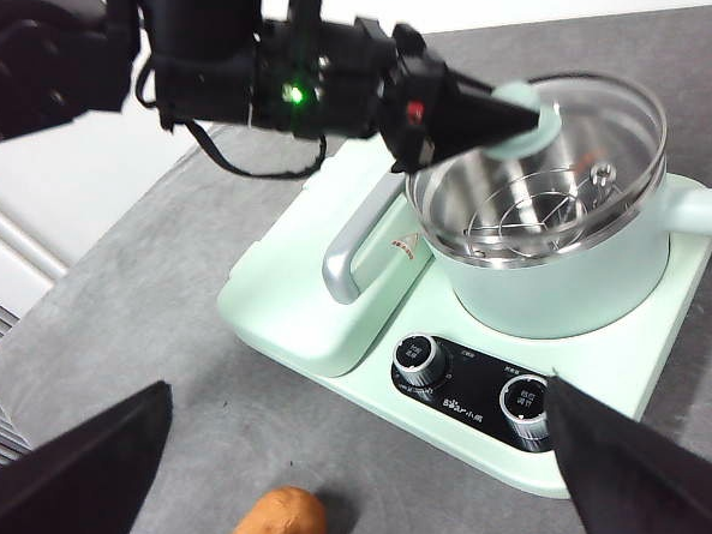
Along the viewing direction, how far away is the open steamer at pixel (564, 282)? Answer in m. about 0.317 m
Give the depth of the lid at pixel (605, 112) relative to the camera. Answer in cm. about 34.8 cm
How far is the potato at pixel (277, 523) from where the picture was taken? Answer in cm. about 37.1 cm
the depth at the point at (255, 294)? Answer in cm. about 47.5 cm
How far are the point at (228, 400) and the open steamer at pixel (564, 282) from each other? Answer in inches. about 13.8 in
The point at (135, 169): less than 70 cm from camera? nope
